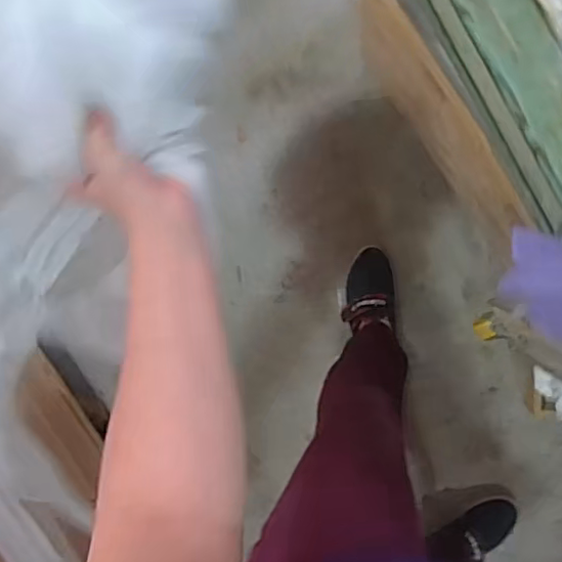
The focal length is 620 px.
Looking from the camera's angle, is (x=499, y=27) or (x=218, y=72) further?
(x=218, y=72)

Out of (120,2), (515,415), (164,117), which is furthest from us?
(515,415)

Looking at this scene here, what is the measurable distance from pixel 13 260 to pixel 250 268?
0.713 metres

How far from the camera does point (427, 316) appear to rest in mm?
1200

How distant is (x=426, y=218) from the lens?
1.187 m

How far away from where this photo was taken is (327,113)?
124.3 cm

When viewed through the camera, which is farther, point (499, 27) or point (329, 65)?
point (329, 65)

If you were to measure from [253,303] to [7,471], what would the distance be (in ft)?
1.768

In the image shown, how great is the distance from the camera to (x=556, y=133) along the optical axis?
45.7 cm

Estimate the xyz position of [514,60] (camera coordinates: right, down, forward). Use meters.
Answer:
(0.172, -0.161, 0.455)

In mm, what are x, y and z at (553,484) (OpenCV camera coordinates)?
(542, 406, 1191)

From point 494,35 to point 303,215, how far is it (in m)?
0.759

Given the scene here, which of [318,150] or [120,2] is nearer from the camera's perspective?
[120,2]

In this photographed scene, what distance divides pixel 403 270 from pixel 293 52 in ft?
1.535

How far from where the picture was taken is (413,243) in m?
1.196

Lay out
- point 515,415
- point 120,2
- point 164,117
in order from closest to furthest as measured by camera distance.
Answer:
point 120,2
point 164,117
point 515,415

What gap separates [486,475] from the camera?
3.944 ft

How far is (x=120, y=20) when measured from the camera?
434 millimetres

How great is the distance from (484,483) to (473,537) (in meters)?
0.108

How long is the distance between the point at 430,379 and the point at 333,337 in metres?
0.208

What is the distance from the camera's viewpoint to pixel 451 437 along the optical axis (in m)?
1.203

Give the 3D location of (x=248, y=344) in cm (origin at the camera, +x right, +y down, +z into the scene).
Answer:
(-6.4, 12.9, 126.0)

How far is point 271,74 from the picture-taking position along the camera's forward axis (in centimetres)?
122.5
